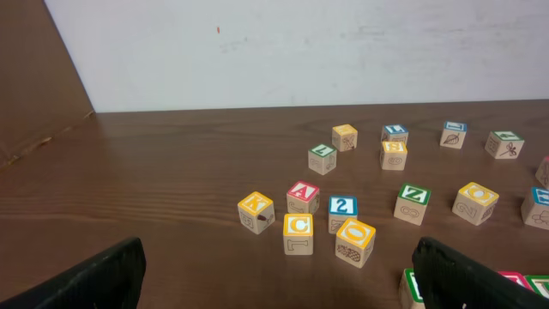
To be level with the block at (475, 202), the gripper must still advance 16.9 centimeters.
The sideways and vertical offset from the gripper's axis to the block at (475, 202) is 21.0 centimeters right and 10.1 centimeters down.
